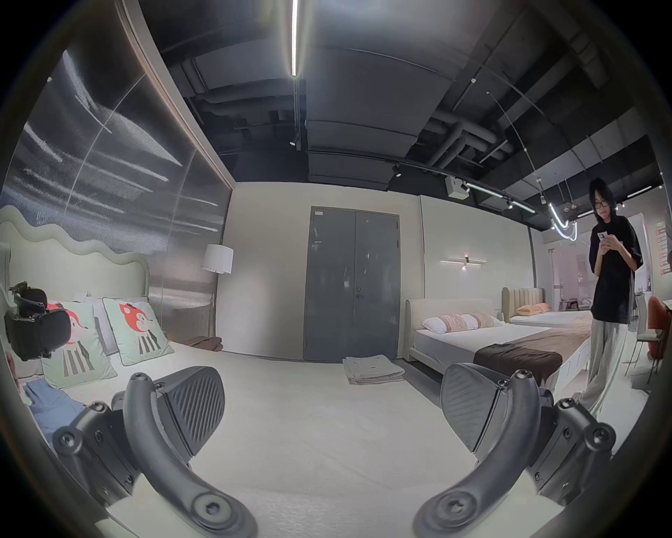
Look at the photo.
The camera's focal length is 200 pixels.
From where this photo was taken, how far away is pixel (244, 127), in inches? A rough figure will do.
Approximately 105 in.

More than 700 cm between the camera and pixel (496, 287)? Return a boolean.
false

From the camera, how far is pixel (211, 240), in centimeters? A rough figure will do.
248 cm from the camera.

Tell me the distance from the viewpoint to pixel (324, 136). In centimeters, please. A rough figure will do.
It's roughly 205 cm from the lens.

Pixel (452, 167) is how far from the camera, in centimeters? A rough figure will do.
335 cm, roughly.

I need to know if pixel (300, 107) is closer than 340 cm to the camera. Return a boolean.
true

